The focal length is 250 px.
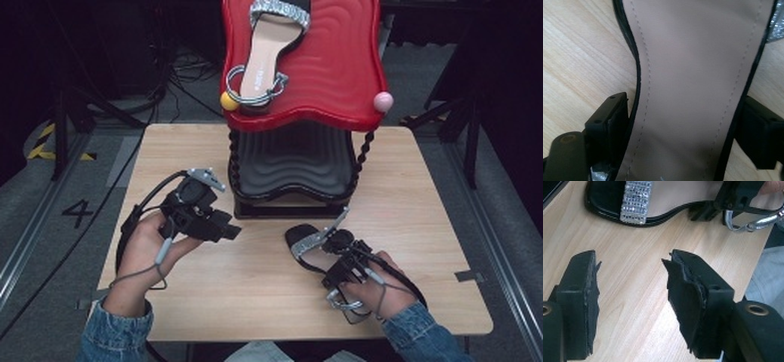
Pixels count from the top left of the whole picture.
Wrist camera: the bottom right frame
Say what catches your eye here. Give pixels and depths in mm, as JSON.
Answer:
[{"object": "sandal", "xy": [671, 191], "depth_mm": 322}]

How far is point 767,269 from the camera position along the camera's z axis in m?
0.43

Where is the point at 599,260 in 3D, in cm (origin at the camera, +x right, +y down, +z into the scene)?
(-7.5, -1.3, 28.0)

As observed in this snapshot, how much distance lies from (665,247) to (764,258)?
0.642 feet

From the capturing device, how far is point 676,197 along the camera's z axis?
32.0 centimetres

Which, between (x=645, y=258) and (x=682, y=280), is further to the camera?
(x=645, y=258)

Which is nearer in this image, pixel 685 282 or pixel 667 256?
pixel 685 282

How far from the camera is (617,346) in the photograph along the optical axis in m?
0.26

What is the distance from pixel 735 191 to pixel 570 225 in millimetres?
183

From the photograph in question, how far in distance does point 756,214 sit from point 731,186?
0.07 meters

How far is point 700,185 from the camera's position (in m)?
0.32

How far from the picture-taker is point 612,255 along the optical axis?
0.29m

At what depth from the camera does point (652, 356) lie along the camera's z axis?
0.882ft

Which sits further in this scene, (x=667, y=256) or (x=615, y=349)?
(x=667, y=256)

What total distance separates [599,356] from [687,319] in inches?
7.32

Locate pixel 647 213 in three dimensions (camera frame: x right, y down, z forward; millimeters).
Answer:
(-20, -67, 289)

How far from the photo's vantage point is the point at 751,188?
267 mm

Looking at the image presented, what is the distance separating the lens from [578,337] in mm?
80
